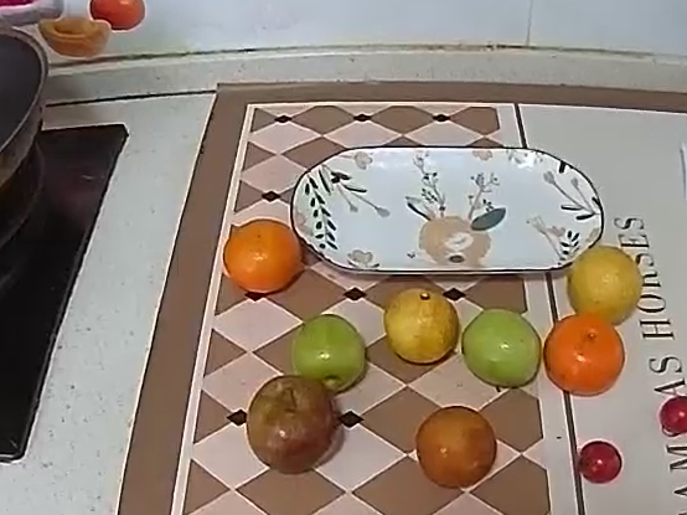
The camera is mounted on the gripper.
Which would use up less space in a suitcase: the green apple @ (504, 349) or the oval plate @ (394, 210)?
the green apple
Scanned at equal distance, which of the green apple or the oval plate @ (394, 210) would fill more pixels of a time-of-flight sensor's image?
the oval plate
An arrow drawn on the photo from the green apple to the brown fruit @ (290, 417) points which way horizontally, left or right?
left
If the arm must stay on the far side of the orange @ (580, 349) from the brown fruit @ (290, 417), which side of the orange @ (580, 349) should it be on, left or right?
right
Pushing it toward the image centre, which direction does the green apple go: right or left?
left
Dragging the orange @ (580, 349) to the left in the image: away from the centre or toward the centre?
toward the centre
